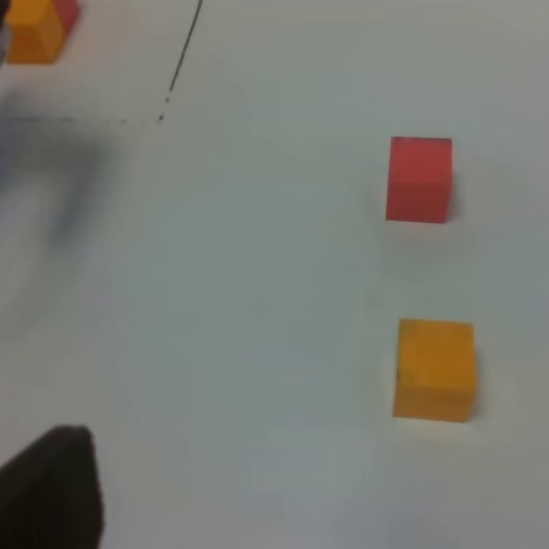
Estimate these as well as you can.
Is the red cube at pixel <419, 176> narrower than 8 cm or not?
yes
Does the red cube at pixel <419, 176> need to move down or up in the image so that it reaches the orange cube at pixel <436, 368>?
down
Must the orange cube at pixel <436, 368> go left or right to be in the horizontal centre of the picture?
left
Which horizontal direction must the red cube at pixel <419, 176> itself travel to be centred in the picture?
left
